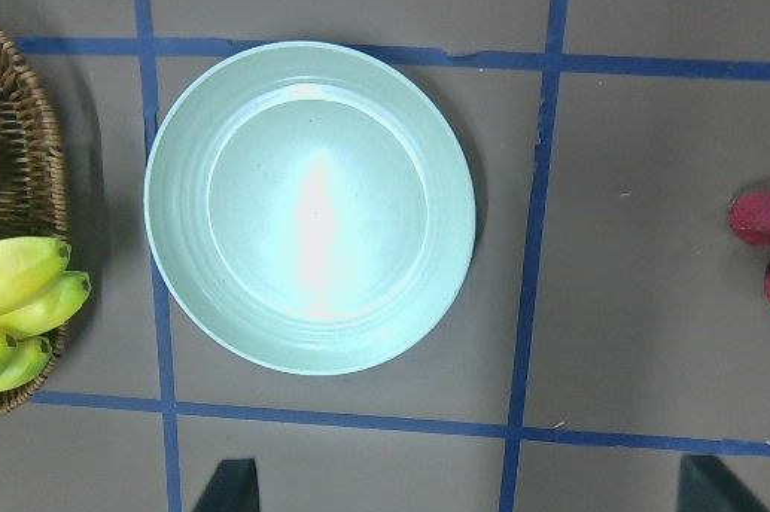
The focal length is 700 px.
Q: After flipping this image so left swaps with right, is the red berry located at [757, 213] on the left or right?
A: left
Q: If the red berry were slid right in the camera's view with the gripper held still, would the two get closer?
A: no
